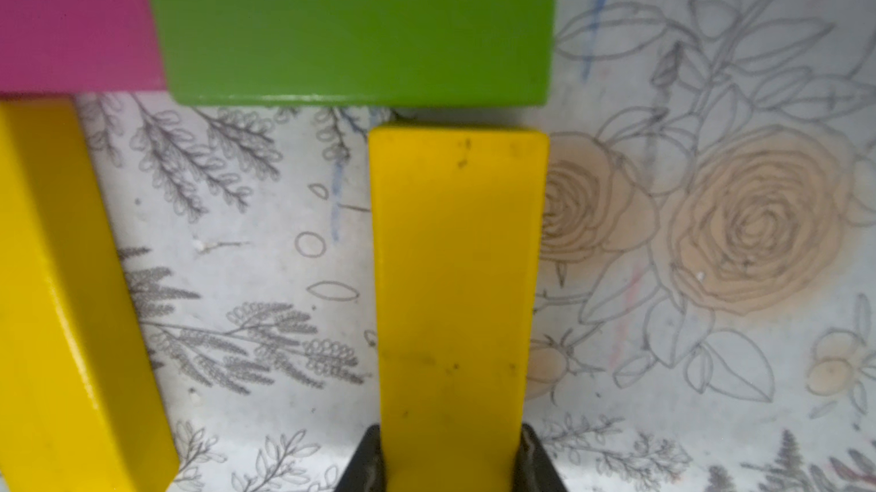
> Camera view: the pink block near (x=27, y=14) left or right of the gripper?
Left.
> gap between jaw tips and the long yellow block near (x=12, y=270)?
3.8 inches.
